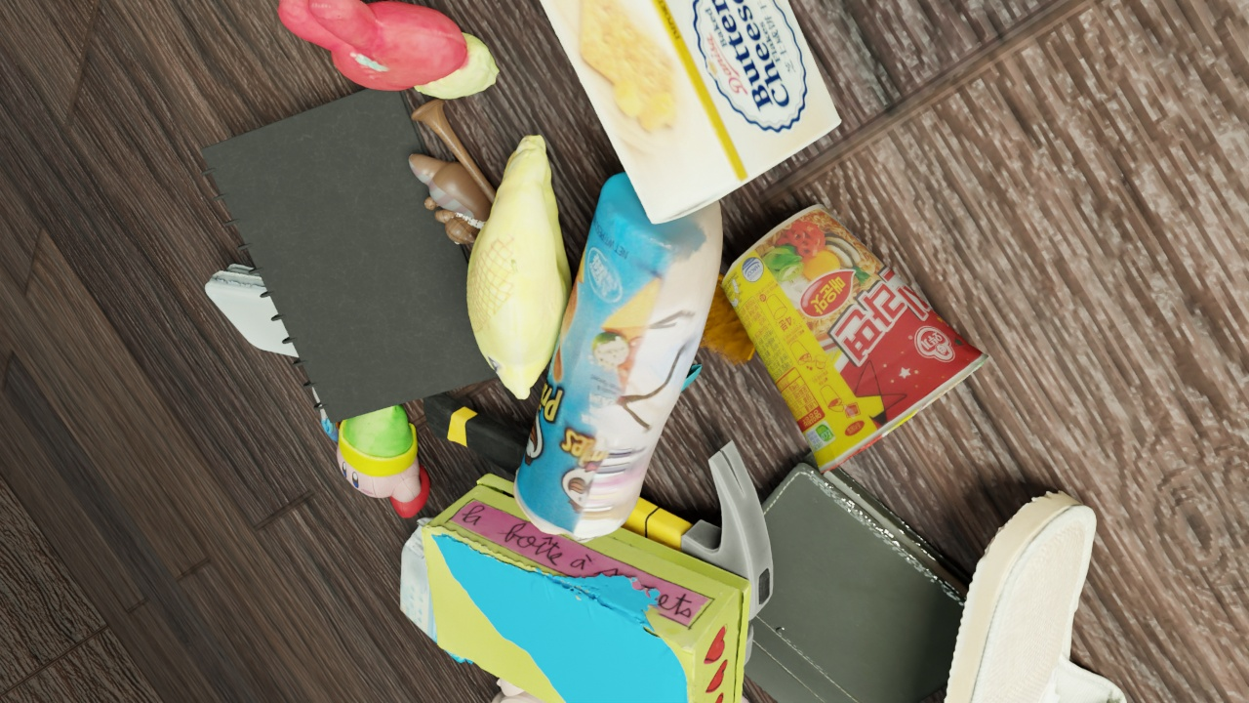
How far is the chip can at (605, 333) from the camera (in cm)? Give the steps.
Edge pixels: (668, 221), (575, 539)
True size parallel to the image plane ≈ 19.0 cm
Size in the image = sqrt((668 - 575)^2 + (539 - 221)^2) = 331 px
Focal length ≈ 900 px
Distance = focal length * true size / size in the image = 900 * 19.0 / 331 = 51.7 cm
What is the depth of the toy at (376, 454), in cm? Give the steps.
Edge pixels: (374, 411), (403, 518)
True size parallel to the image plane ≈ 10.3 cm
Size in the image = sqrt((403 - 374)^2 + (518 - 411)^2) = 111 px
Distance = focal length * true size / size in the image = 900 * 10.3 / 111 = 83.5 cm
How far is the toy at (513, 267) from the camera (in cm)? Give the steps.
Edge pixels: (544, 139), (489, 363)
True size parallel to the image plane ≈ 13.9 cm
Size in the image = sqrt((544 - 489)^2 + (363 - 139)^2) = 231 px
Distance = focal length * true size / size in the image = 900 * 13.9 / 231 = 54.2 cm
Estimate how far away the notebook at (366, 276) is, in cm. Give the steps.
Edge pixels: (298, 113), (410, 401)
True size parallel to the image plane ≈ 23.6 cm
Size in the image = sqrt((410 - 298)^2 + (401 - 113)^2) = 309 px
Distance = focal length * true size / size in the image = 900 * 23.6 / 309 = 68.7 cm
